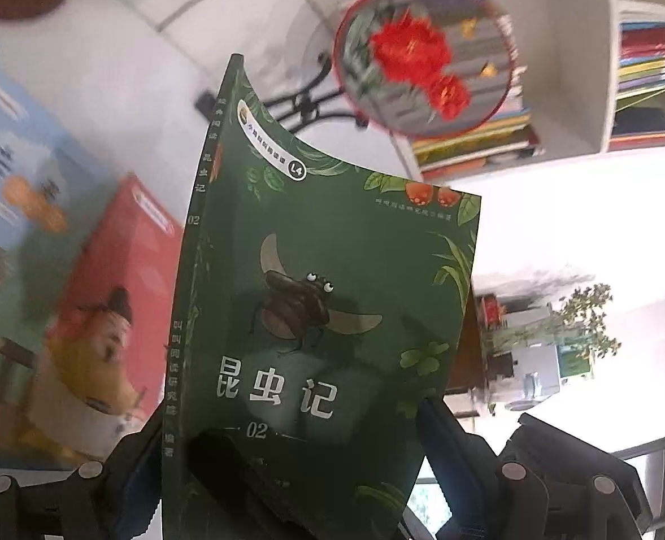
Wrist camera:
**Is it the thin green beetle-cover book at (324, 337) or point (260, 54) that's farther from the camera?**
point (260, 54)

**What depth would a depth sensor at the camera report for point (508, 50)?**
29.7 centimeters

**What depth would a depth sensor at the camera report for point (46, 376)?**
15.6 centimeters

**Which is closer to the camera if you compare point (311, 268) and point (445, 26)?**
point (311, 268)

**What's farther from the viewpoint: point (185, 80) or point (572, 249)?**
point (572, 249)

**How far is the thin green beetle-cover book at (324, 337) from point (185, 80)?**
38.8 centimeters

